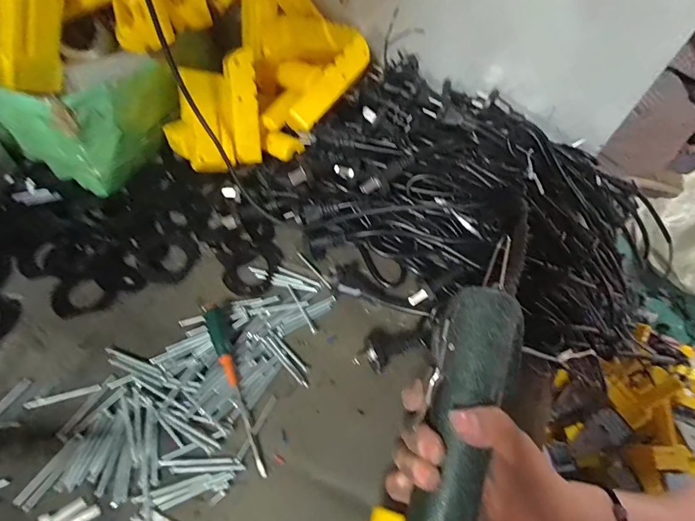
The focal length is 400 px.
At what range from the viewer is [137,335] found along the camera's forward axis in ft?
1.235

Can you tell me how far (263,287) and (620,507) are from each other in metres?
0.327

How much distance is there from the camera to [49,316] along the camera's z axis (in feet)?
1.252

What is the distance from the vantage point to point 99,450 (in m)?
0.324

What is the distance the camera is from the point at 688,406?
0.989 m

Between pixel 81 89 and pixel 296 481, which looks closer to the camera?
pixel 296 481

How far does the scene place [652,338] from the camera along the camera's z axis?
3.698 ft

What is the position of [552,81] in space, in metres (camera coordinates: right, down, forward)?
(0.224, -0.196, 0.438)

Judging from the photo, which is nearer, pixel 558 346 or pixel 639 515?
pixel 639 515

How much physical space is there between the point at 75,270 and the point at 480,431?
1.322 ft

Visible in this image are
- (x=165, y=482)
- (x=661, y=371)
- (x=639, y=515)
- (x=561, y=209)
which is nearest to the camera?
(x=639, y=515)

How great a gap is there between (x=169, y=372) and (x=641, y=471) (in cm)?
102.0

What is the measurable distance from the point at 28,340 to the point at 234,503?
0.239 metres

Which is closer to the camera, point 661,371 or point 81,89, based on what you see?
point 81,89

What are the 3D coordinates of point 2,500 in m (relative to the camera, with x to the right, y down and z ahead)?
(-0.253, 0.176, 0.297)

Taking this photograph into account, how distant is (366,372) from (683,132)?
0.987m

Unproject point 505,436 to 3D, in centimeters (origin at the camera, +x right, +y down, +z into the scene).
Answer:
(8.9, 9.9, 22.6)

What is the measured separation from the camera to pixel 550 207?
0.426m

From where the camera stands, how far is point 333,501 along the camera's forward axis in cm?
31.5

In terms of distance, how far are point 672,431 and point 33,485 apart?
1136 mm

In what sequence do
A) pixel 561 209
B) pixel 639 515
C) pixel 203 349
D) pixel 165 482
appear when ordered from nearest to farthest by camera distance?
pixel 639 515, pixel 165 482, pixel 203 349, pixel 561 209

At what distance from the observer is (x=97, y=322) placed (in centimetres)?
38.0

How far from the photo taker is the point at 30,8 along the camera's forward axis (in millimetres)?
365
